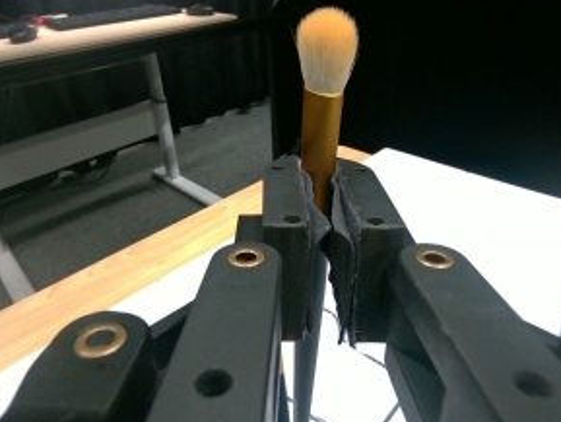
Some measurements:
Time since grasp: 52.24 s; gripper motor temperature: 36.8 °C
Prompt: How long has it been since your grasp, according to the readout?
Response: It has been 52.24 s since the grasp.

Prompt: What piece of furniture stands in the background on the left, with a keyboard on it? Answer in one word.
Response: Desk

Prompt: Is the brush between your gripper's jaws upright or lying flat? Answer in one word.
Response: Upright

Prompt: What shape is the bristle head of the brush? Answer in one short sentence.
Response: The bristle head is a rounded, fluffy dome.

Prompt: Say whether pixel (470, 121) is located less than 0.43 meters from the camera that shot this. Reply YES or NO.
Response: NO

